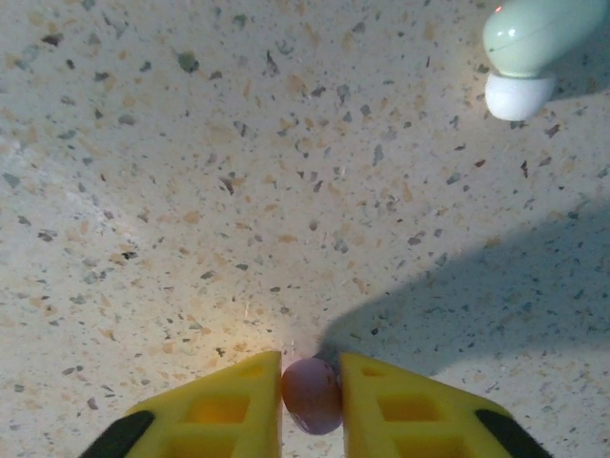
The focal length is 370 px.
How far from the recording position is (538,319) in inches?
4.18

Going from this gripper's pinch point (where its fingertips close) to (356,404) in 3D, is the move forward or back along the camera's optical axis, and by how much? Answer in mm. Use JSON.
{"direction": "back", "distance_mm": 27}

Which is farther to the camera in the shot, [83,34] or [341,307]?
[341,307]

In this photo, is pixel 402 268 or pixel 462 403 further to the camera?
pixel 402 268

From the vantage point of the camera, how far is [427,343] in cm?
10.4

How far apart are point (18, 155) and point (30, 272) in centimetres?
2.5

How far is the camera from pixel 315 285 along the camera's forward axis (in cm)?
9.1

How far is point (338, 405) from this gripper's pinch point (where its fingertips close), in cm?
1.0

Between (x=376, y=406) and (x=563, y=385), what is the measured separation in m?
0.091

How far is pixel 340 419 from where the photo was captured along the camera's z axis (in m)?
0.091

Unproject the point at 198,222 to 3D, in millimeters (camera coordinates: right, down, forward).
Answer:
(-23, -2, 81)

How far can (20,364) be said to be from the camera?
88mm

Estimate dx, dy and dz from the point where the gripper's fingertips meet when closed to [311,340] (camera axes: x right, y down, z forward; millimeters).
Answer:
(0, -7, 4)

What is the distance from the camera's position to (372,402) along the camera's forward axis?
66 millimetres

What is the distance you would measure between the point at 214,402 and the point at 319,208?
4.5 cm

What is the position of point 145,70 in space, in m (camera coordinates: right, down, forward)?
(-0.030, -0.030, 0.068)

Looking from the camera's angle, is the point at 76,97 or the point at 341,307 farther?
the point at 341,307

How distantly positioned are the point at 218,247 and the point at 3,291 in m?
0.047

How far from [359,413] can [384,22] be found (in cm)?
7.2

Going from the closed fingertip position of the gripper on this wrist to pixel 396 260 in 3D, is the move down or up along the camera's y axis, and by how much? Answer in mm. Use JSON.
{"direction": "up", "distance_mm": 28}

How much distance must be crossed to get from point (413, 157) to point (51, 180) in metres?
0.075

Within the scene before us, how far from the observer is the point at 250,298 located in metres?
0.090

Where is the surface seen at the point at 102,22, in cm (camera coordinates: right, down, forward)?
(-3.6, -3.7, 6.5)

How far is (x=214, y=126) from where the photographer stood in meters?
0.074

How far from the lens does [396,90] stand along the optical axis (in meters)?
0.076
